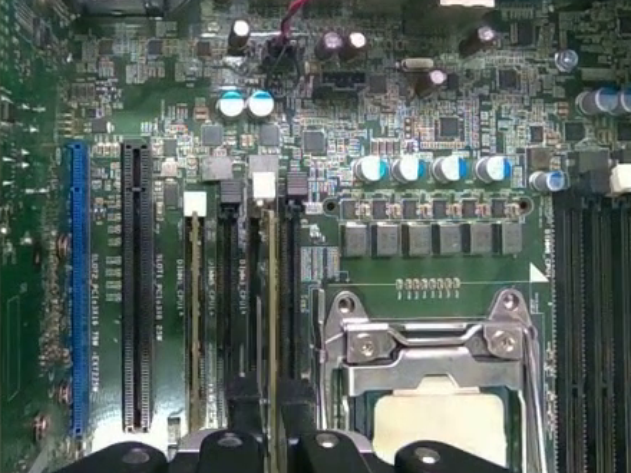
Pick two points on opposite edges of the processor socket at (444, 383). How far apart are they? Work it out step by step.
True size ≈ 7.2 cm
Endpoints: (321, 383), (540, 384)
Apparent size = √((540 − 321)² + (384 − 383)²) = 219 px
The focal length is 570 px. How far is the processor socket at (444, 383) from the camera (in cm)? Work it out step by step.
Depth = focal length × true size / apparent size = 570 × 7.2 / 219 = 18.7 cm
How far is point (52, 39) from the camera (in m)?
0.150
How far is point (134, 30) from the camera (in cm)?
18.6
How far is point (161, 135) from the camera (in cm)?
18.5
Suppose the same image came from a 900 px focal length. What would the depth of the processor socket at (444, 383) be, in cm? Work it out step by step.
Depth = focal length × true size / apparent size = 900 × 7.2 / 219 = 29.6 cm
